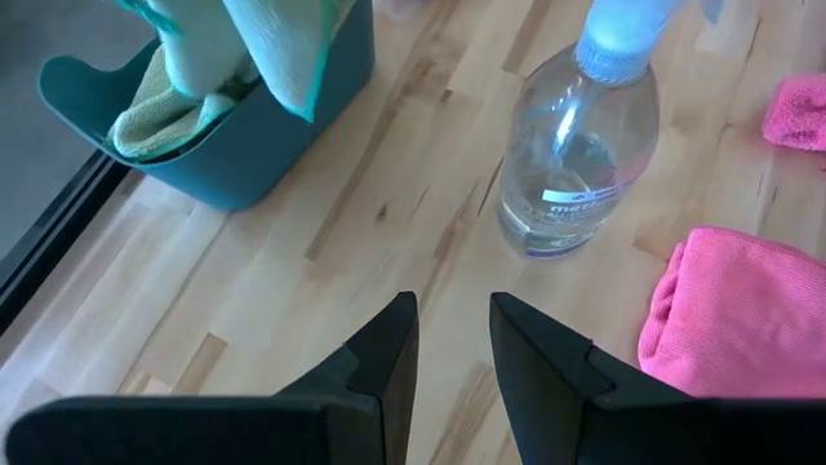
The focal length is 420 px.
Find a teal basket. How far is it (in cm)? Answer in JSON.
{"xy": [230, 168], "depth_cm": 34.0}
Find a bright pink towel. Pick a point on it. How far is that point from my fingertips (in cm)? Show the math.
Where the fingertips would meet: pixel (455, 309), depth: about 11.0 cm
Bright pink towel: pixel (795, 115), depth: about 35.5 cm
Forward = object depth - fingertip depth = 35.5 - 11.0 = 24.5 cm
Right of the fingertips: about 31.5 cm
Down from the fingertips: about -12.3 cm
Total distance = sqrt(forward^2 + right^2 + down^2) = sqrt(24.5^2 + 31.5^2 + (-12.3)^2) = 41.8 cm
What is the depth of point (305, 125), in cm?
39.1
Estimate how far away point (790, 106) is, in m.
0.355
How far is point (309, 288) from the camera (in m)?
0.377
